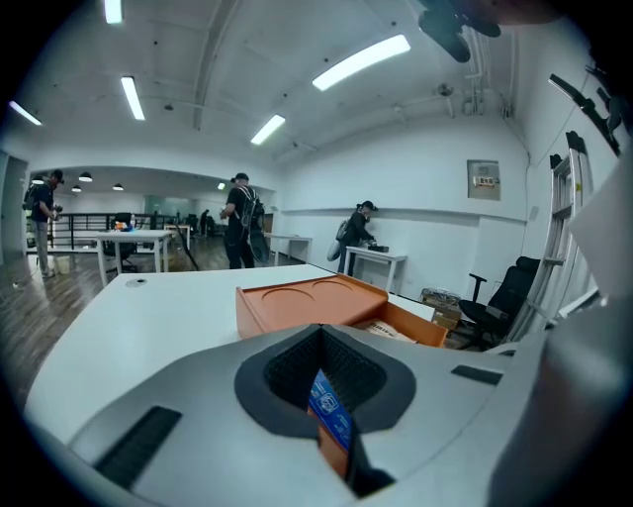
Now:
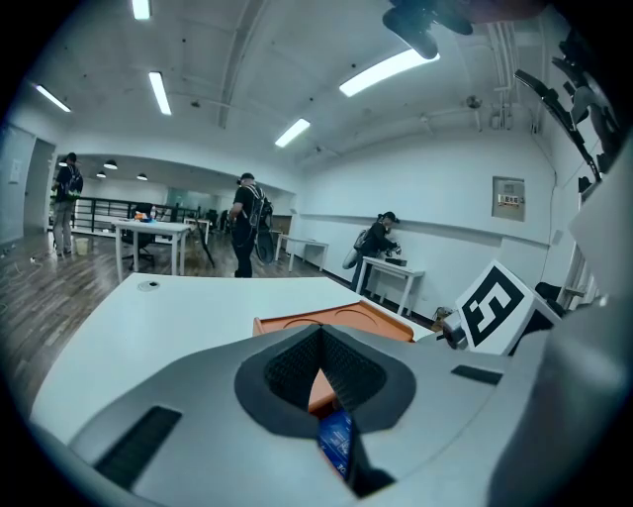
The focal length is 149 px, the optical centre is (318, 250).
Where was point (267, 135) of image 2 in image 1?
[243, 133]
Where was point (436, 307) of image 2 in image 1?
[421, 288]
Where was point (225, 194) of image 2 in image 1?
[203, 197]
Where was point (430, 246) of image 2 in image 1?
[410, 230]
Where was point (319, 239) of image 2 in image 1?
[303, 234]
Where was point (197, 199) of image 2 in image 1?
[175, 205]
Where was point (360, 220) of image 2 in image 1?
[340, 211]
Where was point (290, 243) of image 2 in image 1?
[274, 240]
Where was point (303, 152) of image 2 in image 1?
[280, 149]
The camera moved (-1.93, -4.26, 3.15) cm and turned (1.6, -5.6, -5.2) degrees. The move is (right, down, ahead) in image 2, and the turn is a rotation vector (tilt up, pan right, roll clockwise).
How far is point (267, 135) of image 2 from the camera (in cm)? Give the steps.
In image 1: (243, 133)
Lens distortion: too large to triangulate
Depth by eye ≈ 314.4 cm
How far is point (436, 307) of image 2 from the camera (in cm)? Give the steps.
In image 1: (421, 288)
Lens distortion: too large to triangulate
Depth by eye ≈ 179.1 cm
